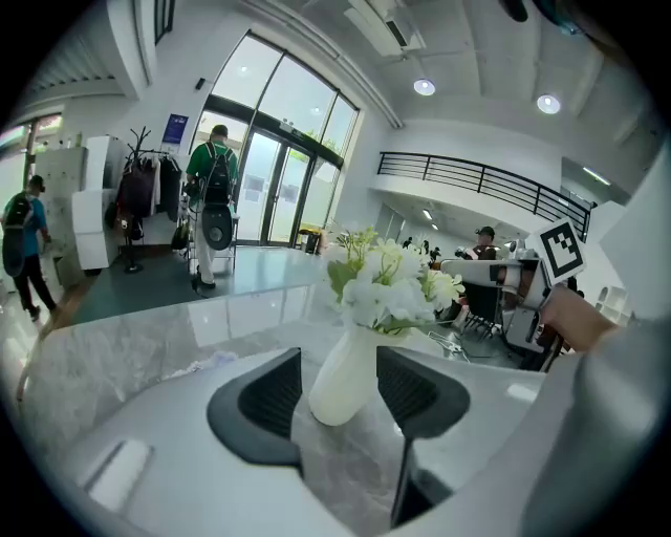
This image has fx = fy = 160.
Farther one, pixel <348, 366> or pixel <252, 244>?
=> Pixel <252, 244>.
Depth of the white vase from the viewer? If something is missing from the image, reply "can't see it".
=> 0.6 feet.
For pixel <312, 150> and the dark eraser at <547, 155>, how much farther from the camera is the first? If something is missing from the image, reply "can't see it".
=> can't see it
